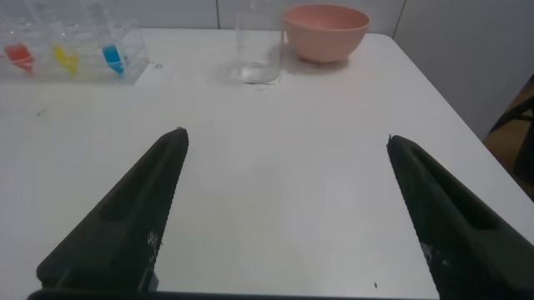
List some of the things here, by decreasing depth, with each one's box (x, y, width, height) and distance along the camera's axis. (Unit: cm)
pink bowl: [285, 4, 85, 58], 42.3 cm
clear tube: [80, 0, 44, 74], 40.9 cm
clear glass cup: [235, 0, 49, 83], 38.2 cm
clear tube: [26, 0, 53, 74], 37.2 cm

